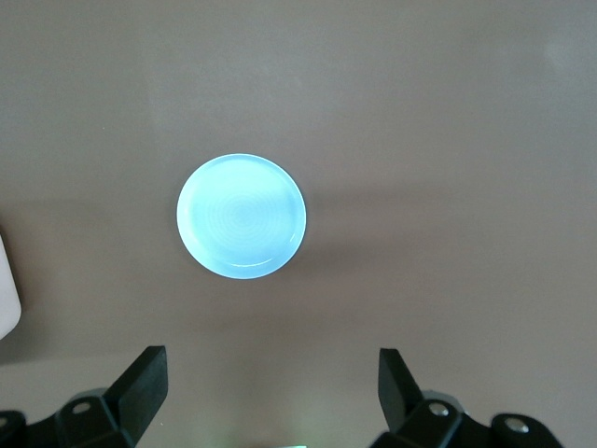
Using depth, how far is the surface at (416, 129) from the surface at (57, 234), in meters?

0.547 meters

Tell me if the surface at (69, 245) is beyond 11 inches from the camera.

yes

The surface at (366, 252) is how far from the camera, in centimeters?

55.4 centimeters

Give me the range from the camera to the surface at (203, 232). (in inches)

20.9 inches

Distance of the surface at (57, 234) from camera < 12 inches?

no

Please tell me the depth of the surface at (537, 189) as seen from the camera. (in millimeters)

540 millimeters

